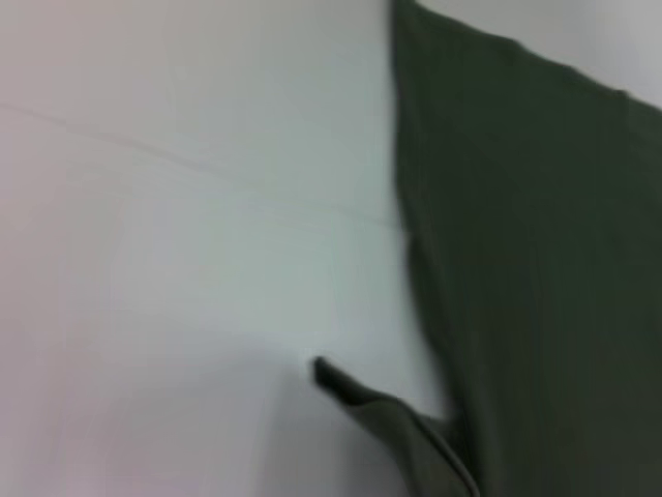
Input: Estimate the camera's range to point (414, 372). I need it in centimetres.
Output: Close to 33.5 centimetres.
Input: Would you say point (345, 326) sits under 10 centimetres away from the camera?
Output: nope
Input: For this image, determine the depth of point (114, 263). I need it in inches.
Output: 11.8 inches.
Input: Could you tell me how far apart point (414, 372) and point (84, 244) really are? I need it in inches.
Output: 7.0 inches or so.
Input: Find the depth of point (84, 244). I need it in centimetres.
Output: Looks like 29.9 centimetres.
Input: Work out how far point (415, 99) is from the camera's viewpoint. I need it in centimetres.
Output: I'd estimate 48.0 centimetres.
